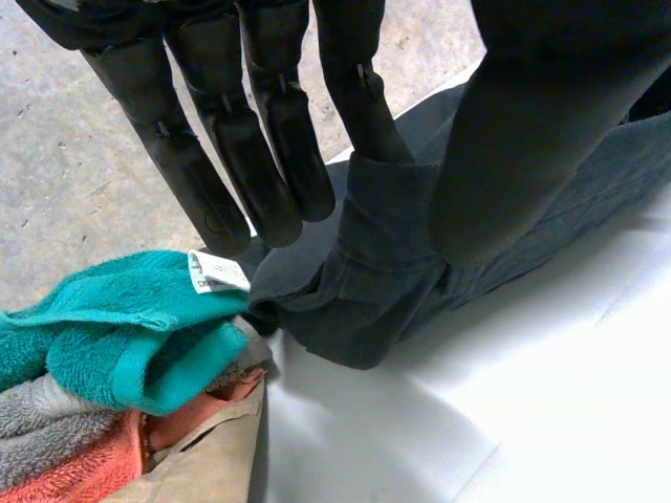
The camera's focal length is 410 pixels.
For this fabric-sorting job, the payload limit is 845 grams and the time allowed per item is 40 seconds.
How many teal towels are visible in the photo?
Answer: One teal towel.
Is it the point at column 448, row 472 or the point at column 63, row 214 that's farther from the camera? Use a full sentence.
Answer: Of the point at column 448, row 472 and the point at column 63, row 214, the one sitting further away is the point at column 63, row 214.
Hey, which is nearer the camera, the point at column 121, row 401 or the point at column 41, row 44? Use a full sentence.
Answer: When the point at column 121, row 401 and the point at column 41, row 44 are compared by distance to the camera, the closer is the point at column 121, row 401.
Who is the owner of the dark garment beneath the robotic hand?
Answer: The photo cannot show this.
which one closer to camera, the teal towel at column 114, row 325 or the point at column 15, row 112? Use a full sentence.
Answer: Out of the teal towel at column 114, row 325 and the point at column 15, row 112, closest to the camera is the teal towel at column 114, row 325.
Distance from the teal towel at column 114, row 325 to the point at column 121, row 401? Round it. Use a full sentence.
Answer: A straight line from the point at column 121, row 401 to the teal towel at column 114, row 325 would be 4 centimetres long.
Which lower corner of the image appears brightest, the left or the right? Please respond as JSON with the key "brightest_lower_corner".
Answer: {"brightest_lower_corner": "right"}
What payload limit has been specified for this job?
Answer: 845 grams.
